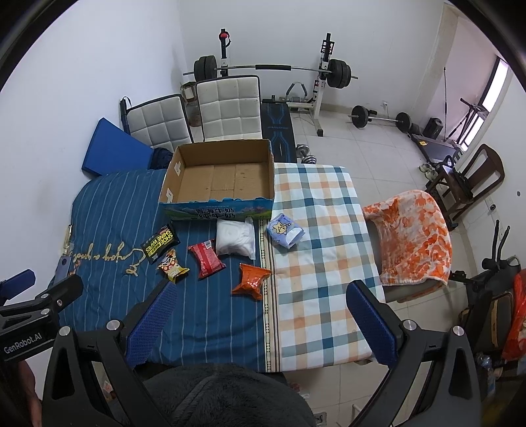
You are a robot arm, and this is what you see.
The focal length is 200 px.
A grasp on the blue-white pack at <284, 230> requires a jaw opening of about 4.1 in.
From where the picture was taken, the barbell rack is about 58.5 in away.
From the orange-draped chair at <411, 233> to the white bag at <235, 241> it is 24.8 in.
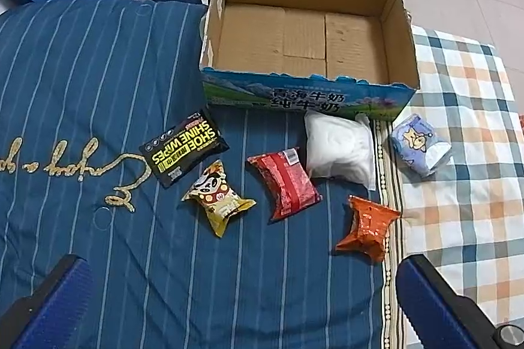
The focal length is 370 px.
From where the picture was taken, the red pack at <285, 184> is about 21.1 in away.
From the white bag at <339, 148> to the orange bag at <369, 228> it is 5.0 in.
